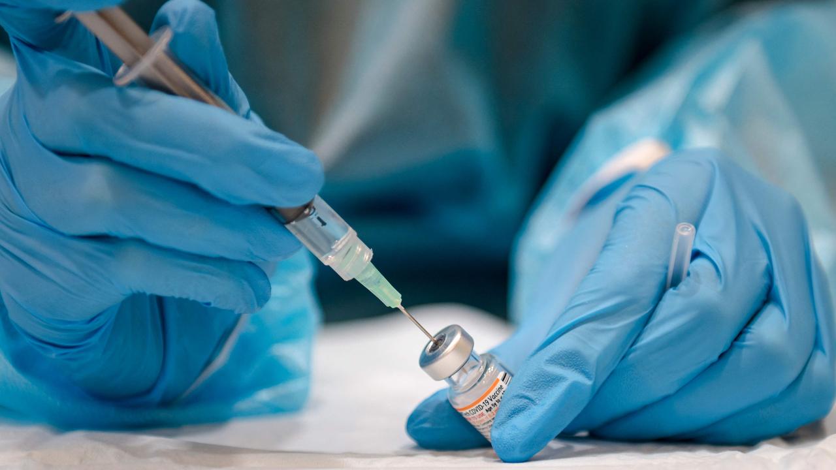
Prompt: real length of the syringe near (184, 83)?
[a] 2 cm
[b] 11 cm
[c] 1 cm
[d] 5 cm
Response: [b] 11 cm

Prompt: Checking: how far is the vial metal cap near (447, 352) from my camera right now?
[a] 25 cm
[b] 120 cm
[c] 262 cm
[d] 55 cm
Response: [a] 25 cm

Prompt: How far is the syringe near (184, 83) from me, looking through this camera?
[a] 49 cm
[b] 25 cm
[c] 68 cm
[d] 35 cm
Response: [b] 25 cm

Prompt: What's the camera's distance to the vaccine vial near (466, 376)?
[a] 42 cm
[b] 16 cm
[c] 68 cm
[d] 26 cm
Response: [d] 26 cm

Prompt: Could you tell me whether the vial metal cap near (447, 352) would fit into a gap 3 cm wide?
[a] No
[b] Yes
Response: [b] Yes

